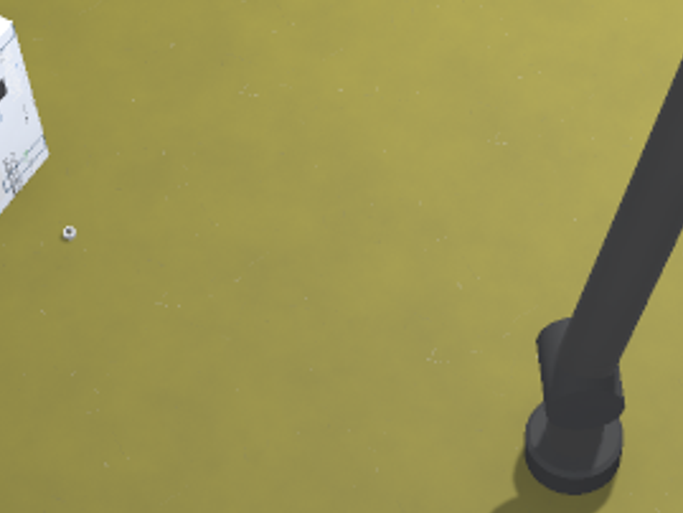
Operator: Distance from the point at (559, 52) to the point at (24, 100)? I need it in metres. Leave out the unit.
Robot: 0.48
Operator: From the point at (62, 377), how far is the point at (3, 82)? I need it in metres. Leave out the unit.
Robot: 0.24
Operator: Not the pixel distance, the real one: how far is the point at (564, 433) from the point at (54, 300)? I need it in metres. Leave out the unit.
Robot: 0.46
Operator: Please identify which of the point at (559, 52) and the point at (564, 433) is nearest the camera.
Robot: point at (564, 433)
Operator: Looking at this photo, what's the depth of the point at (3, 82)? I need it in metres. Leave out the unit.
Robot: 1.69
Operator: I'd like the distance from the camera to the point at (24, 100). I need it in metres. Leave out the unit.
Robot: 1.73
